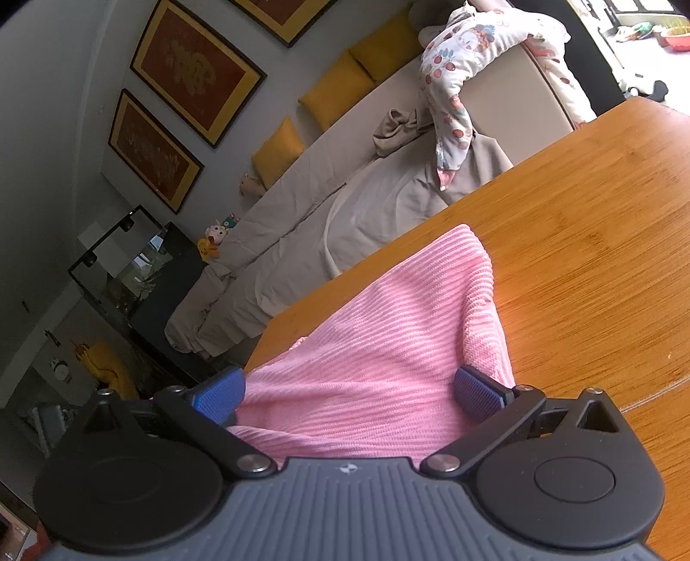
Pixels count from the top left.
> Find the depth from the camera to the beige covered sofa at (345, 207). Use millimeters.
1086 millimeters
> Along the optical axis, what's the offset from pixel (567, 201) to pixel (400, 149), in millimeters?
951 millimeters
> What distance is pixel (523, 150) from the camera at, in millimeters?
631 millimeters
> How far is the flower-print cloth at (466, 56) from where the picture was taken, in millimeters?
508 millimeters
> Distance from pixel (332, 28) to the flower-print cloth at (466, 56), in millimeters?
1115 millimeters
